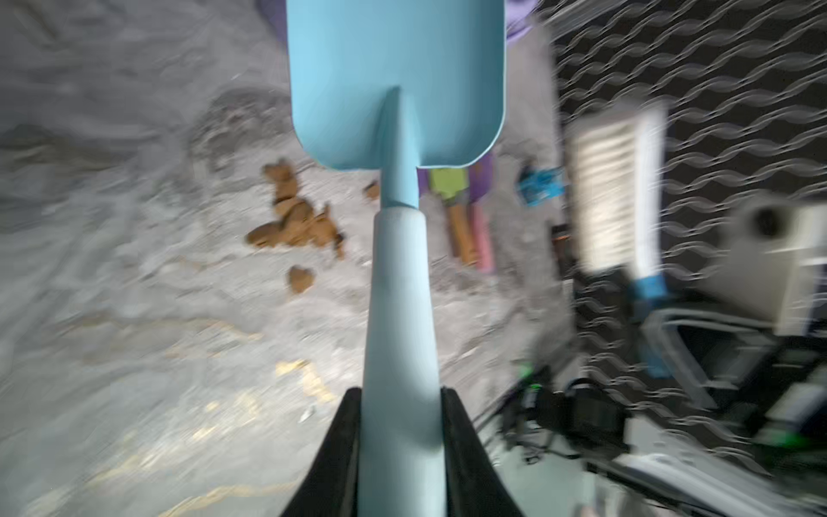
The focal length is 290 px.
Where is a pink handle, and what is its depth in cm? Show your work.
Pixel: (478, 221)
Edges: (476, 203), (486, 273)
Span in pixels = √((486 - 476)² + (273 - 203)²) = 71 px
Real span ≈ 10.2 cm
Depth = focal length × real span / span in pixels = 290 × 10.2 / 71 = 41.7 cm
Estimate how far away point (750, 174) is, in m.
0.526
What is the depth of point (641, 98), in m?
0.626
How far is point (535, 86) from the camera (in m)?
0.629
